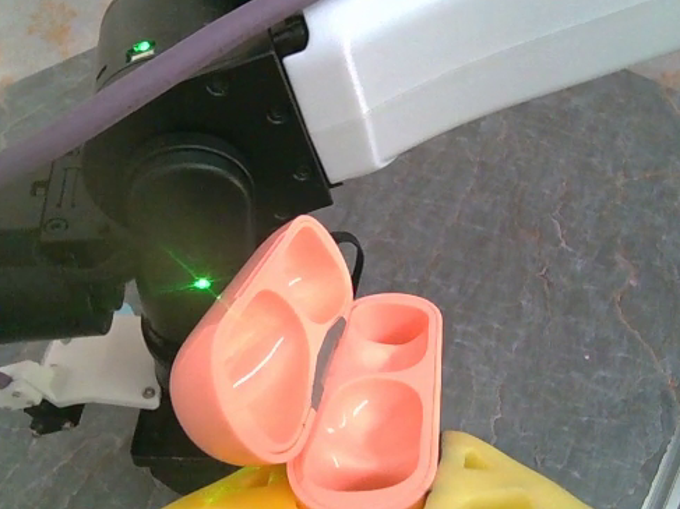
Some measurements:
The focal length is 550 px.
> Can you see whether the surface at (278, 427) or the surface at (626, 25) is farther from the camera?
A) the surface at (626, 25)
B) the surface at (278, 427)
A
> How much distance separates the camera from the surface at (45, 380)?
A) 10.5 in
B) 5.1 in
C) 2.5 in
A
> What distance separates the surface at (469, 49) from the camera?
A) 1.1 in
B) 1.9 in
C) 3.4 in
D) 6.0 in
D
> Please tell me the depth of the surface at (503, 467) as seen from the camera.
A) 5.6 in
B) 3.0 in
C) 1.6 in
B
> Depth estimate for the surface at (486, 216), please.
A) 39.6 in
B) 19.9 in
B
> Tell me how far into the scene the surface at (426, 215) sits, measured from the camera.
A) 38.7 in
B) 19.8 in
B
